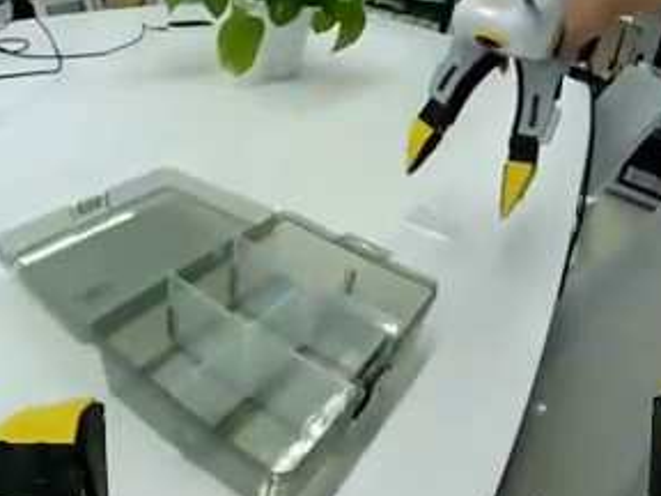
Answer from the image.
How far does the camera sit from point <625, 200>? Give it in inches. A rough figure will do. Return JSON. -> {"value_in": 104}
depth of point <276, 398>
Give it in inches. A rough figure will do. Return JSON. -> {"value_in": 10}
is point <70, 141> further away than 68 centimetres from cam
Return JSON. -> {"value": false}
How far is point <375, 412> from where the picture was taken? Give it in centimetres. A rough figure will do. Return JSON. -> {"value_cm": 26}
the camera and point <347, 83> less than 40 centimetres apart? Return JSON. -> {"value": false}
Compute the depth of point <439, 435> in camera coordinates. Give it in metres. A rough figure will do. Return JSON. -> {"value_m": 0.25}
